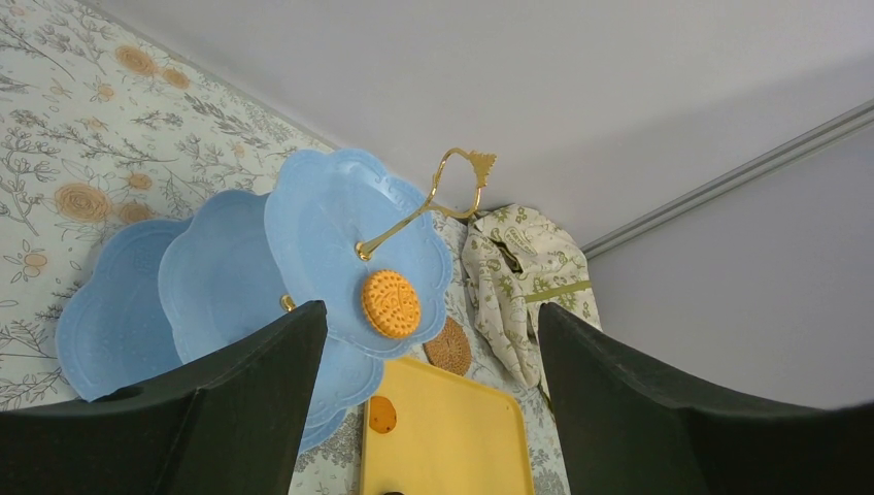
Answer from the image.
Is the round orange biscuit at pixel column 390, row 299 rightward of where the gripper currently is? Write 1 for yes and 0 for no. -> 0
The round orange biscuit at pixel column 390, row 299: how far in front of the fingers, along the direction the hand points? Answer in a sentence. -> To be level with the round orange biscuit at pixel column 390, row 299, the gripper must still advance 8.6 cm.
